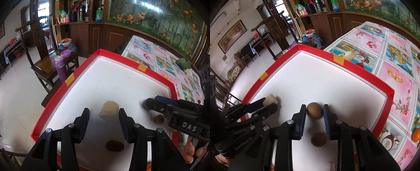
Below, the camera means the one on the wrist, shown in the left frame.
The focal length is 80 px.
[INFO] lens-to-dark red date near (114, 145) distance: 9.5 centimeters.
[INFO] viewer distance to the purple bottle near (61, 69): 39.4 centimeters.
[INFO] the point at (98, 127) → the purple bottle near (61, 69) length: 39.4 centimeters.
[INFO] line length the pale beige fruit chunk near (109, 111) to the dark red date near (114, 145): 5.4 centimeters.
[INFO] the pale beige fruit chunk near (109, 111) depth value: 12.2 centimeters.
